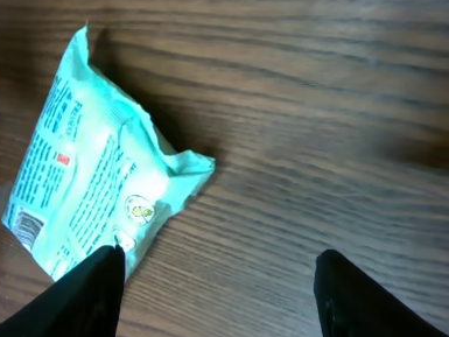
1. I need to center on the green wipes pack. Shift left or right?
Left, that's it.
2. The barcode at [27, 229], left or right of the fingertips, and how much? No need to be exact.
Should be 4 in to the left.
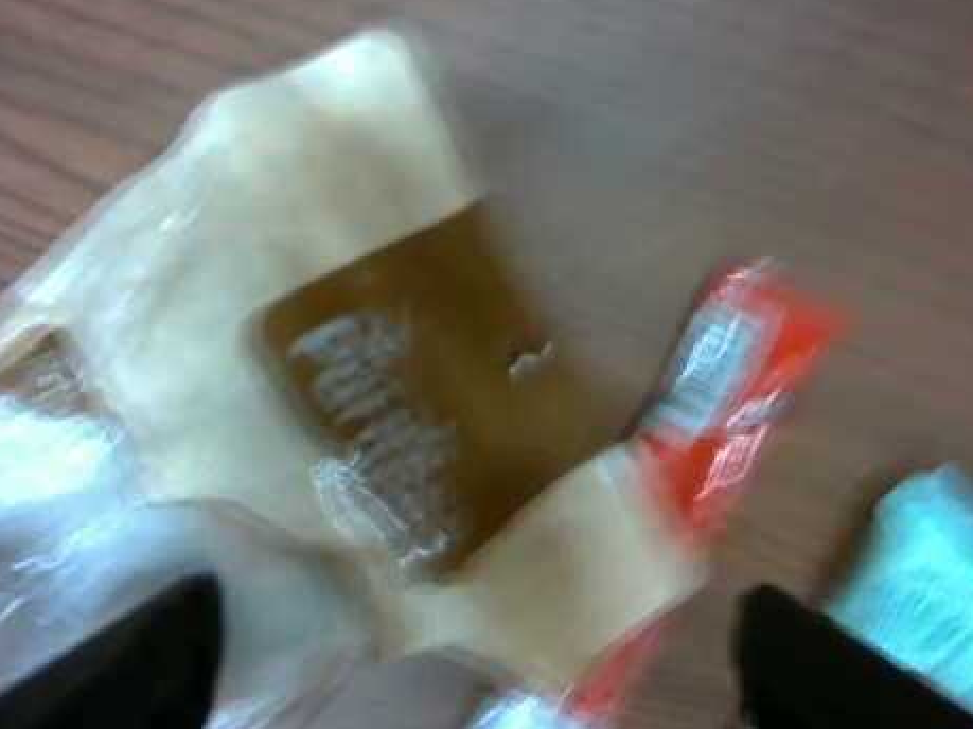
3. I need to center on the barcode. Shift left or right?
Right, that's it.
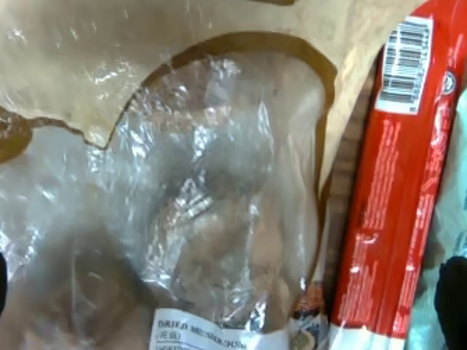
4. I need to center on the barcode. Shift left or right?
Right, that's it.
